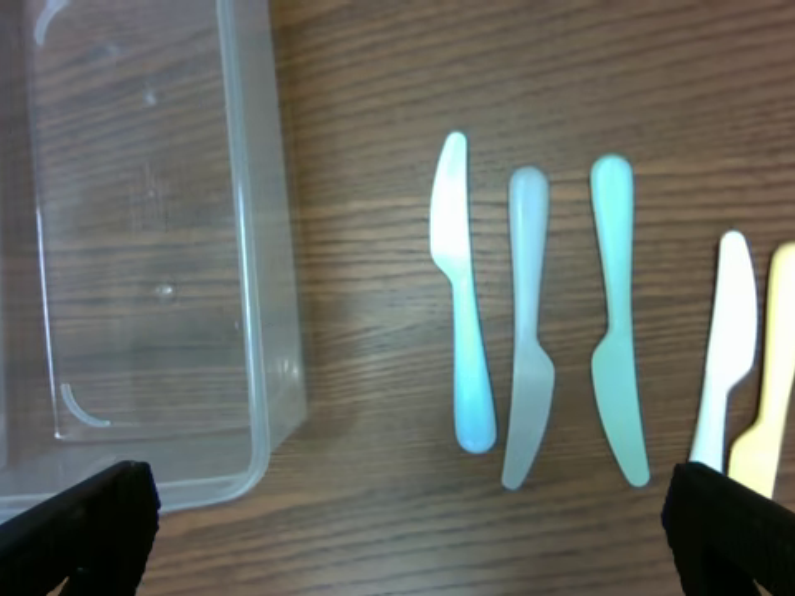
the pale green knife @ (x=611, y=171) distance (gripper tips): 10 inches.
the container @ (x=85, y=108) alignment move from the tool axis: 8 inches left / 2 inches up.
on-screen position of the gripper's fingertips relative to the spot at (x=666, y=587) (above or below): Above.
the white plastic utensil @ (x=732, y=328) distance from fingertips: 10 inches.
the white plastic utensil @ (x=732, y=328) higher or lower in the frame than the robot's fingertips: Higher.
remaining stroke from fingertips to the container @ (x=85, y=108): 11 inches.
